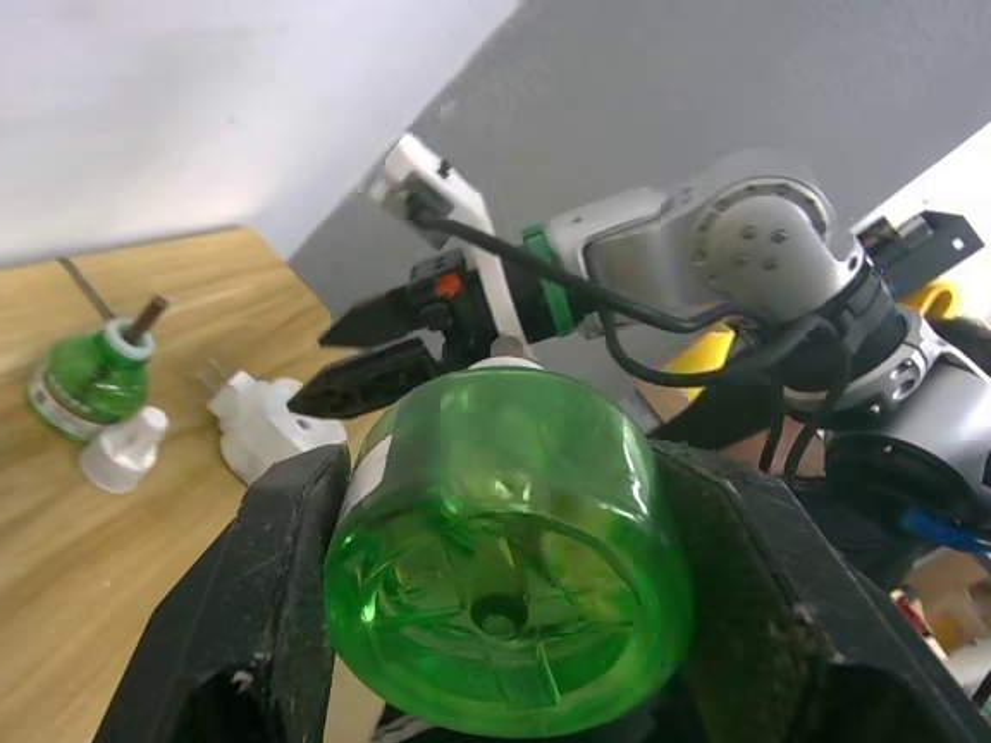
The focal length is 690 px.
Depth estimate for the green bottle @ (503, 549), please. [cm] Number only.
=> 7.5
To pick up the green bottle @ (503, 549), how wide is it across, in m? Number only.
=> 0.039
